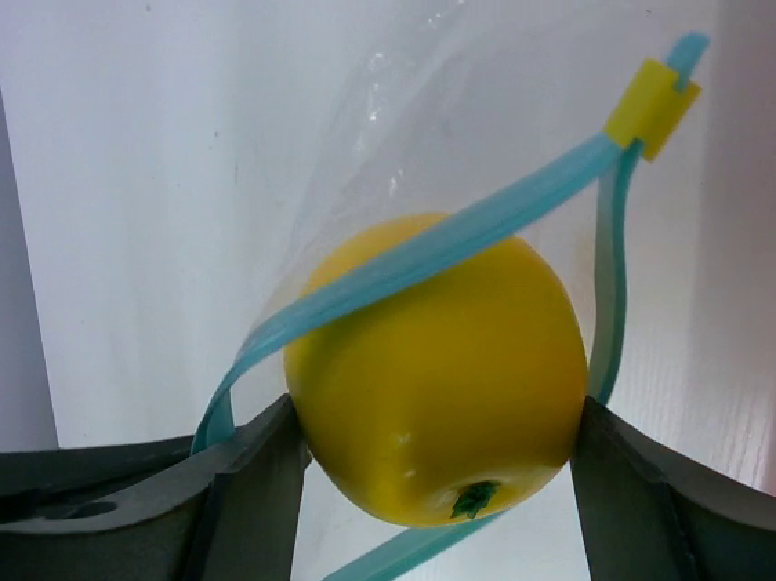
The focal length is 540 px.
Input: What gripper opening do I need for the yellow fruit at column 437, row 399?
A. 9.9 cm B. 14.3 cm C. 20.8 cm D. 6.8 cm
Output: D.
